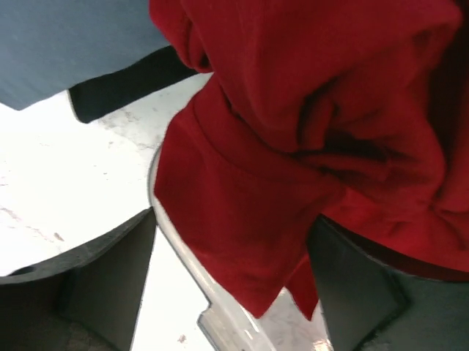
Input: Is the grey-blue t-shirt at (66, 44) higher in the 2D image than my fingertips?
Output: yes
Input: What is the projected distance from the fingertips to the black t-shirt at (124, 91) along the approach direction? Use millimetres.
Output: 107
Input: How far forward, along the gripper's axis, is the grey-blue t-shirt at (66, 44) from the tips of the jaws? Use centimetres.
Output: 8.2
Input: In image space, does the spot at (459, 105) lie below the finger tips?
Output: no
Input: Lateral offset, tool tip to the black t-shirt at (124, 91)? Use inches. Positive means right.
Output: -3.1
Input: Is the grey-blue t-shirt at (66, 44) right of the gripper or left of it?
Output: left
